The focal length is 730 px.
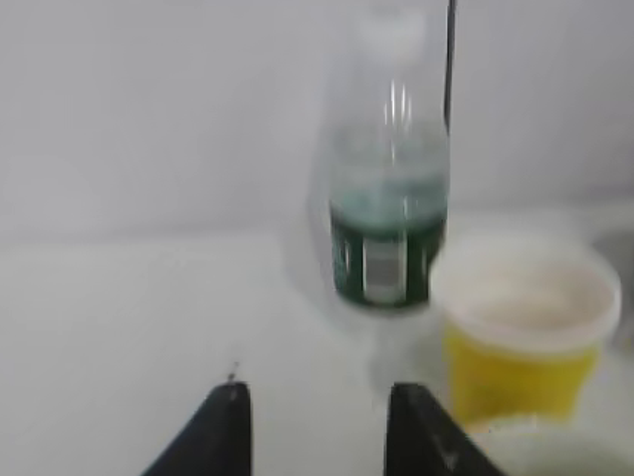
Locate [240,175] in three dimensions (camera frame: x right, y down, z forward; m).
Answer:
(-0.050, -0.040, 0.471)

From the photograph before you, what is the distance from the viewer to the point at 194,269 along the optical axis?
452mm

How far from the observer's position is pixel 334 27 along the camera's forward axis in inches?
16.66

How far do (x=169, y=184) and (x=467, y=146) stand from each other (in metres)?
0.19

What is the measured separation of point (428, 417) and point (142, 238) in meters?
0.41

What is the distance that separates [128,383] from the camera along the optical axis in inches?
14.41

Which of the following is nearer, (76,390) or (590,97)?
(76,390)

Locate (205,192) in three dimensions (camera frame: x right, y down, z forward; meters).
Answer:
(-0.073, -0.030, 0.475)

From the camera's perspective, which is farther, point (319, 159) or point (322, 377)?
point (319, 159)

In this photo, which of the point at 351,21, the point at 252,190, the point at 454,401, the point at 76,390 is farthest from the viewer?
the point at 252,190

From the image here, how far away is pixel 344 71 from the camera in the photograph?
43.8cm

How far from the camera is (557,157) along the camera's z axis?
48.0cm

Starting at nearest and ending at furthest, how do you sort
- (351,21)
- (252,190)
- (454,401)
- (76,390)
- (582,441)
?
(582,441), (454,401), (76,390), (351,21), (252,190)

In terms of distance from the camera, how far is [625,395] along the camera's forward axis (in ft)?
1.13

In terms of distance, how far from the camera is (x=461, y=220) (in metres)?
0.49

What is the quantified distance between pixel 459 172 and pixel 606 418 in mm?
197

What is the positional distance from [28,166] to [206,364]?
0.18m

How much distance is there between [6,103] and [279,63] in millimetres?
164

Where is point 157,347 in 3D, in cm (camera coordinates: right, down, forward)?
(-8.5, 5.9, 38.9)

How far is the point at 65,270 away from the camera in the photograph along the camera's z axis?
45.7cm

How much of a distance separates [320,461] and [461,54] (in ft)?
0.83

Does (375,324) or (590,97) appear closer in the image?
(375,324)

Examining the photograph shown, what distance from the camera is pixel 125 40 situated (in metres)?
0.42
